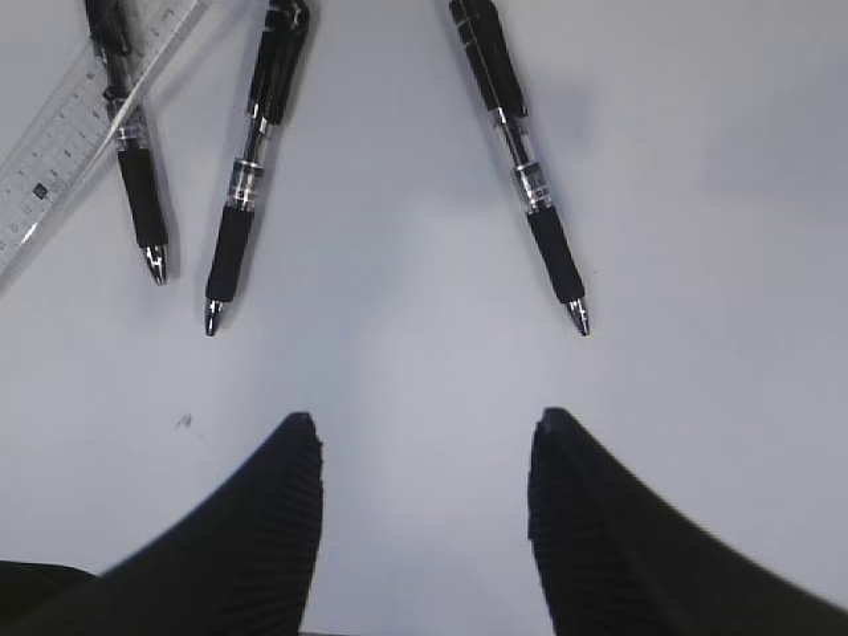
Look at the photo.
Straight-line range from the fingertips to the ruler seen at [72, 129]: 21 cm.
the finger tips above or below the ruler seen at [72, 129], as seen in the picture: Below.
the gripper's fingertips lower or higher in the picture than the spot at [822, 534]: Higher.
